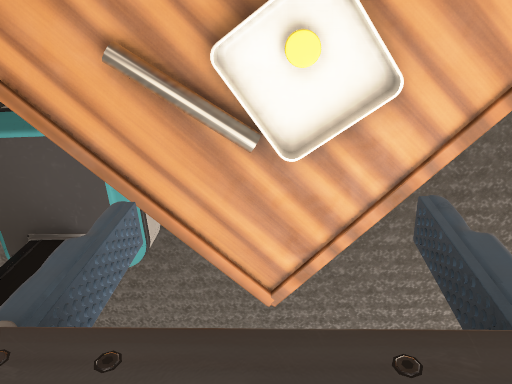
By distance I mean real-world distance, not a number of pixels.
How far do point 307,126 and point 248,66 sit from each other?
3.17 inches

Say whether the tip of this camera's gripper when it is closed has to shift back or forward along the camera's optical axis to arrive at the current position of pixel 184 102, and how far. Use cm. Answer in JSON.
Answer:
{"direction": "forward", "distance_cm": 21.2}

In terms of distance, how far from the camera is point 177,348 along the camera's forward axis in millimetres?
72

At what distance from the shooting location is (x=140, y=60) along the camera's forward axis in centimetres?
37.0

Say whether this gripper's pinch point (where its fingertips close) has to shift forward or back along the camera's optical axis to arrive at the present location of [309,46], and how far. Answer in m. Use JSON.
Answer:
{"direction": "forward", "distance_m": 0.188}

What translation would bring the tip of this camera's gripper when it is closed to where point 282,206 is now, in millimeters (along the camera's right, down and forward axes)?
(22, 4, 274)

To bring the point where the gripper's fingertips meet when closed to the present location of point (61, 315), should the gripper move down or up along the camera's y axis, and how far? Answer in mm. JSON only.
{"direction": "down", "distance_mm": 22}

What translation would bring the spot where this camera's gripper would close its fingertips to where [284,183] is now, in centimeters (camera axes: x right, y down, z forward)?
(2.3, -2.0, 26.3)

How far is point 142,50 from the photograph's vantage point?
38.0 centimetres

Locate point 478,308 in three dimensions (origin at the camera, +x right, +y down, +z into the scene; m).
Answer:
(0.058, 0.031, 0.106)

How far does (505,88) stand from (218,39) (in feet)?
0.883

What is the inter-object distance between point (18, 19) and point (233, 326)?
4.666 ft

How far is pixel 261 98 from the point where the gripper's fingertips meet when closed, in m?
0.247

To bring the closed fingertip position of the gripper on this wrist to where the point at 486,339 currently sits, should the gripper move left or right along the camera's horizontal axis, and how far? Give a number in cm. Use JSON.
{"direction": "right", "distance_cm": 3.3}

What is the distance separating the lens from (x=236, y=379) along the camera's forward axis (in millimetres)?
65

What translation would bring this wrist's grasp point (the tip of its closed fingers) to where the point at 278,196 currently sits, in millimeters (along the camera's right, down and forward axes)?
(17, -7, 269)

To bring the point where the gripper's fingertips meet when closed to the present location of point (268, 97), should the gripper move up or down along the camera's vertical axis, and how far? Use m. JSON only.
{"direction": "up", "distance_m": 0.102}

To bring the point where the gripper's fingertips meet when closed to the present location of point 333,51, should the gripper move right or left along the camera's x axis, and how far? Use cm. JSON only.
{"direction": "right", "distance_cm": 6.3}

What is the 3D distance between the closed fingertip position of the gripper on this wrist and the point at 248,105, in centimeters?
23.7

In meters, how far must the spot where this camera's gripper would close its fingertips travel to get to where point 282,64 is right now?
0.248
